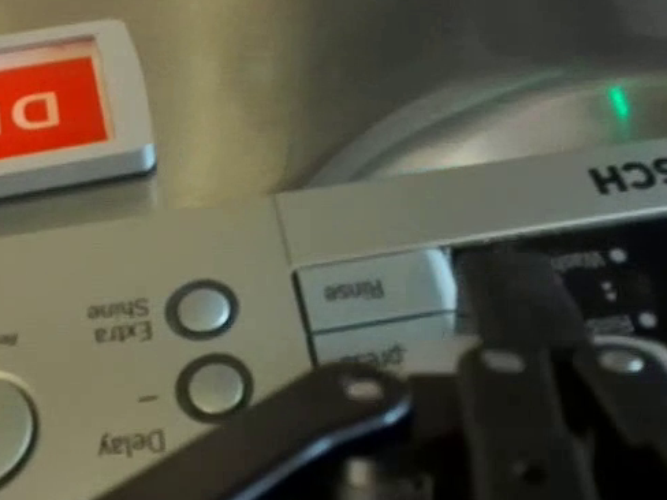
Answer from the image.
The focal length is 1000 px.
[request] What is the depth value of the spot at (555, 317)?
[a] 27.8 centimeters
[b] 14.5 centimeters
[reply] b
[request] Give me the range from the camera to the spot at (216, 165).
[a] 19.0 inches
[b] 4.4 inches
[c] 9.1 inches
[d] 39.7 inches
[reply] c
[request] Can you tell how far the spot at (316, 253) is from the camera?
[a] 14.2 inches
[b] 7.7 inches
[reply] b
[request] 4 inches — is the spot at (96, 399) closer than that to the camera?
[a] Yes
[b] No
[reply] b
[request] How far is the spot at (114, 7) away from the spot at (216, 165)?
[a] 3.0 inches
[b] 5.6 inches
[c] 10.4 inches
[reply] a
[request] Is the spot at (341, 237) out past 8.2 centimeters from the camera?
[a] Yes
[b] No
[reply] a
